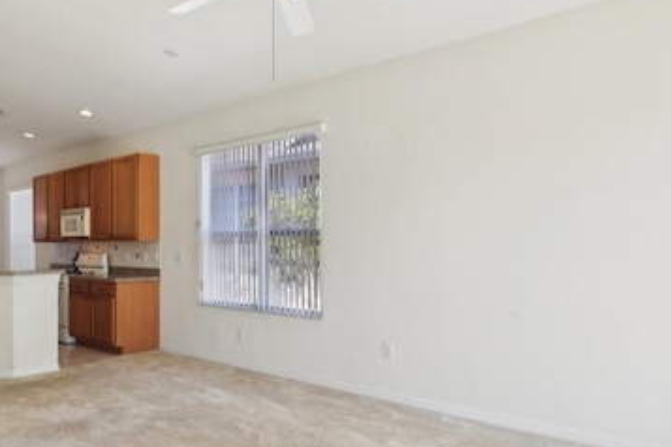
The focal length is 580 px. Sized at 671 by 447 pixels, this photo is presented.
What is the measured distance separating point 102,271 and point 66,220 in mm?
1024

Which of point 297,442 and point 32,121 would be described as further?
point 32,121

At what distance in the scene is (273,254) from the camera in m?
5.36

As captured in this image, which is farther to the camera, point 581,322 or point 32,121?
point 32,121

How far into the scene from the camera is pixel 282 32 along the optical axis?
422 centimetres

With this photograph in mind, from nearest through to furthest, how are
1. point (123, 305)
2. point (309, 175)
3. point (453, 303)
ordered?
point (453, 303), point (309, 175), point (123, 305)

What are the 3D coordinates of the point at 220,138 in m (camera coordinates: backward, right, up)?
(-5.85, -1.19, 0.86)

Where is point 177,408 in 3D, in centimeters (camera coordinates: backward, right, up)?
(-410, -117, -137)

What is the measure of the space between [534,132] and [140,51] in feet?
10.1

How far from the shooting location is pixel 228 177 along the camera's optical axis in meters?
5.82

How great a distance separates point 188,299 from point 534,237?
375 centimetres

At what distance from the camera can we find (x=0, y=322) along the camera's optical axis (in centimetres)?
491

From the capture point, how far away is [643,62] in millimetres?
3528

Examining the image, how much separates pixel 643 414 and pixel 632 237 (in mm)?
1003

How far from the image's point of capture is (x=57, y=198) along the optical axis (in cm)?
779

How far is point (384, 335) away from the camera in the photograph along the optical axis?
14.9ft

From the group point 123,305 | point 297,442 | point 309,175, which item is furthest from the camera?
point 123,305

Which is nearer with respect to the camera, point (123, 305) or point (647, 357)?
point (647, 357)

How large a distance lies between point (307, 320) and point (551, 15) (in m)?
2.91

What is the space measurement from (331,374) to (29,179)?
271 inches

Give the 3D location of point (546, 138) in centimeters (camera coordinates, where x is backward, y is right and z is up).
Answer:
(-385, 129, 52)

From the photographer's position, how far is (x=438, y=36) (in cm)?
416

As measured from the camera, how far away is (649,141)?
3496 millimetres
